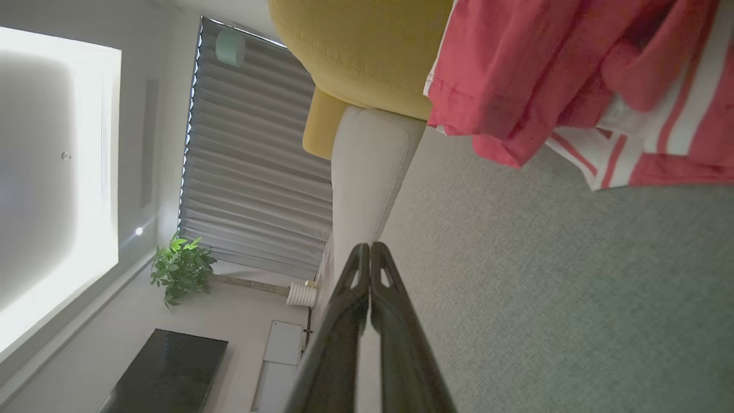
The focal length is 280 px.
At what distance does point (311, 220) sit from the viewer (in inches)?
162.86

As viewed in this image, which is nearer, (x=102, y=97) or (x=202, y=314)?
(x=102, y=97)

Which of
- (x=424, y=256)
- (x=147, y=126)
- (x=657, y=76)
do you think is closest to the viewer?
(x=657, y=76)

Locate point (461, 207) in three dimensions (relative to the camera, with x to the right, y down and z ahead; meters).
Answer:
(0.081, -0.018, 0.244)

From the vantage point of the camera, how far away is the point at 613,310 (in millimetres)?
123

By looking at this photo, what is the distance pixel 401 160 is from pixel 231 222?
155.97 inches

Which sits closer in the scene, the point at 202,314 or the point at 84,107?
the point at 84,107

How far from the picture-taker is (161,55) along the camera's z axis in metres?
3.020

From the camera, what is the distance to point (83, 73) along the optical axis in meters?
2.055

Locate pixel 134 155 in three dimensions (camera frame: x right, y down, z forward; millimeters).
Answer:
(-2632, -837, 3111)

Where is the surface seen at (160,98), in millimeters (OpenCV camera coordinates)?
(-2443, -1541, 3257)

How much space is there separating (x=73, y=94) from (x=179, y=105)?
1.427 m

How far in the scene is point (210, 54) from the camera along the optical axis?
322.0cm

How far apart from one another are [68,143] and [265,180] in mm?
1990

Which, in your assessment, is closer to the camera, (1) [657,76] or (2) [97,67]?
(1) [657,76]

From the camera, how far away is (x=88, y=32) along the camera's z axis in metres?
2.041

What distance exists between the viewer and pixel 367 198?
2.381 ft

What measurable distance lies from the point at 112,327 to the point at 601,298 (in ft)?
12.543

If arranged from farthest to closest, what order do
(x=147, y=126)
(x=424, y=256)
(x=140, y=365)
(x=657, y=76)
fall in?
(x=147, y=126), (x=140, y=365), (x=424, y=256), (x=657, y=76)

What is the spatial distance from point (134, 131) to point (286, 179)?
1.714 meters

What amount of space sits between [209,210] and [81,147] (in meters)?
1.744

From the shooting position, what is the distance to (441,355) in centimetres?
22.1

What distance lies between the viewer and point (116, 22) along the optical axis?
227.9 centimetres
